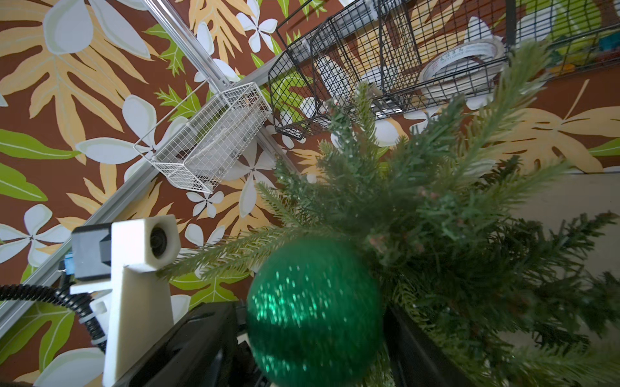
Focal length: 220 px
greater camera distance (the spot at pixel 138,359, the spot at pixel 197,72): The spot at pixel 197,72
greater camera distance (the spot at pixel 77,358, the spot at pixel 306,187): The spot at pixel 77,358
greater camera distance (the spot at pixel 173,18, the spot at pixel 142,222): The spot at pixel 173,18
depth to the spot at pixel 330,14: 15.0 inches
